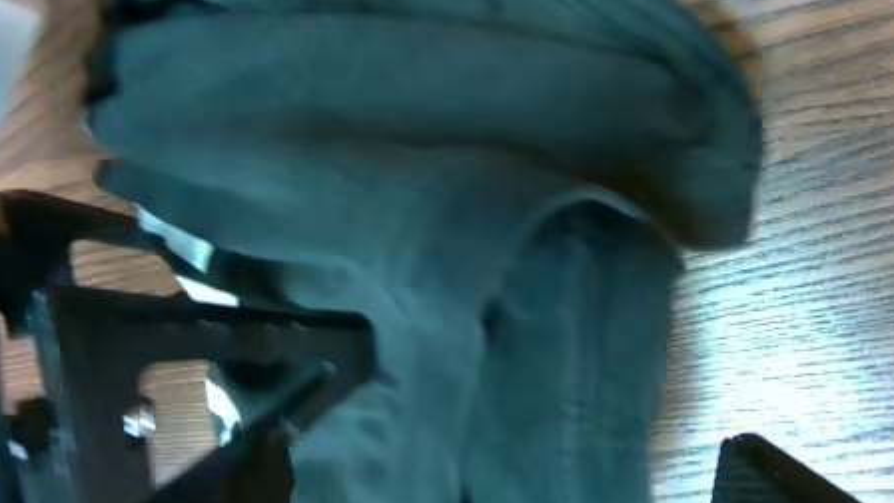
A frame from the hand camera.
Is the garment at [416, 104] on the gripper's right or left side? left
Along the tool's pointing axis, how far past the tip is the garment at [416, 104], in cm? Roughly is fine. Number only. 12
